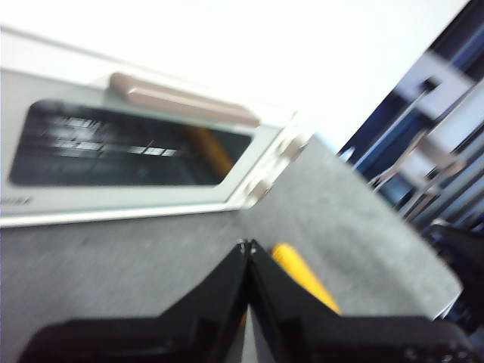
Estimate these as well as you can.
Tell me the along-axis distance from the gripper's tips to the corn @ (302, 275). 271 millimetres
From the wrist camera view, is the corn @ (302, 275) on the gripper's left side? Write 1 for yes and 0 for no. 0
